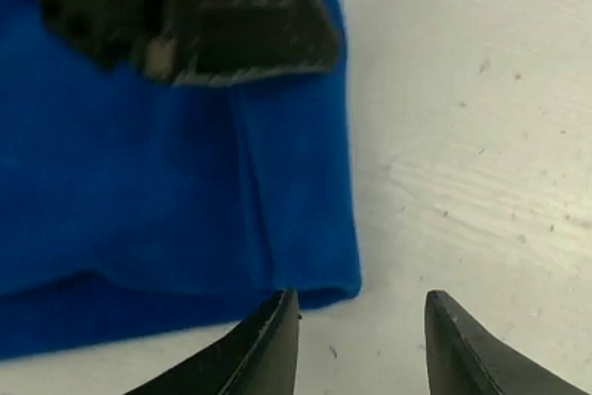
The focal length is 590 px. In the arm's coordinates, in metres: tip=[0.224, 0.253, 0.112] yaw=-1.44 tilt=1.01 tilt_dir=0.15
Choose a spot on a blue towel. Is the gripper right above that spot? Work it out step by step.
Blue towel: pixel (68, 204)
Where the gripper would land: (369, 309)
Error right in the picture ≈ -0.123 m
Error up in the picture ≈ 0.041 m
Picture right, in the arm's axes = (cos(yaw), sin(yaw)) = (cos(-1.44), sin(-1.44)) = (0.130, -0.991)
Picture up, in the arm's axes = (-sin(yaw), cos(yaw)) = (0.991, 0.130)
Move = error right × picture right + error up × picture up = -0.123 × (0.130, -0.991) + 0.041 × (0.991, 0.130) = (0.025, 0.127) m
Target = tip + move = (0.224, 0.253) + (0.025, 0.127) = (0.249, 0.380) m
Distance to move = √(0.025² + 0.127²) = 0.129 m
Lined up (within 0.02 m)? 0.129 ≥ 0.02, so no
